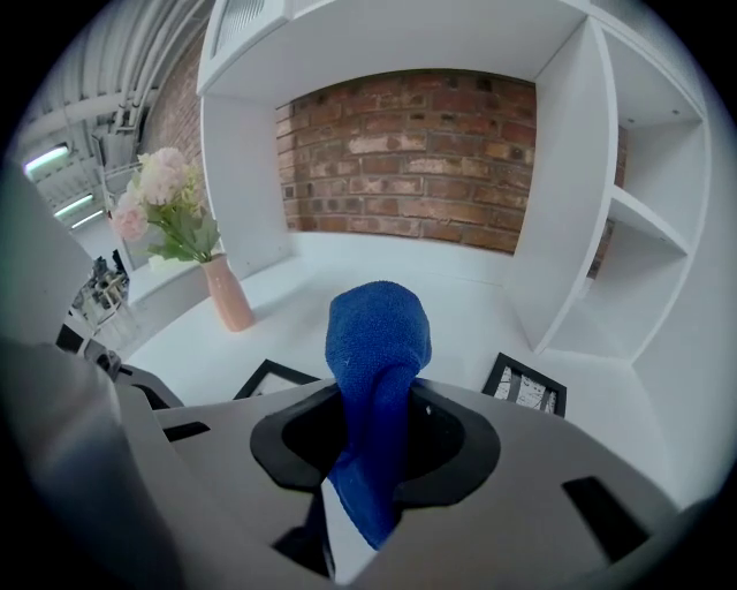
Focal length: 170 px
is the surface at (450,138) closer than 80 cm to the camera yes
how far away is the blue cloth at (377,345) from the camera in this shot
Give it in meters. The depth is 0.087 m.
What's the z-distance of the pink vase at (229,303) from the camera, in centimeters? Roughly 23.2 cm from the viewpoint.
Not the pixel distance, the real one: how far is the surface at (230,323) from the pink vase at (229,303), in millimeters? Around 36 mm.
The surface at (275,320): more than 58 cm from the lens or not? no
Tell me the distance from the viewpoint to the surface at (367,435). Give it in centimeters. It's about 7.7 cm away.
